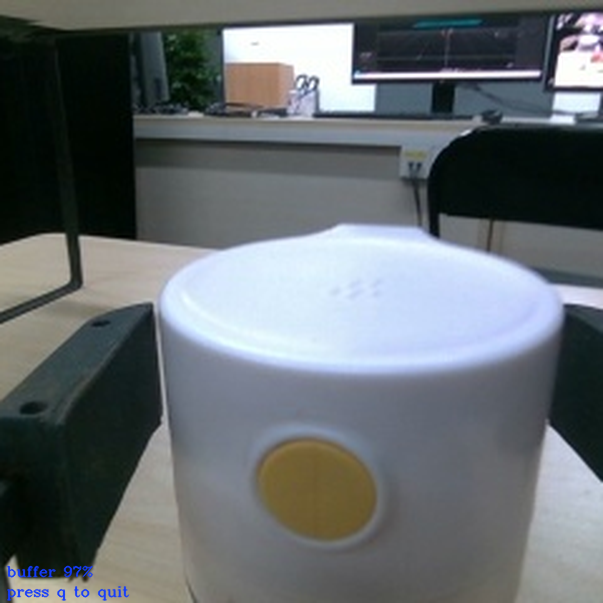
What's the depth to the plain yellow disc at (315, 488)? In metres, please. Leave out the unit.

0.063

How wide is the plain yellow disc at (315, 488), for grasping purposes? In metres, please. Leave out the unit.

0.014

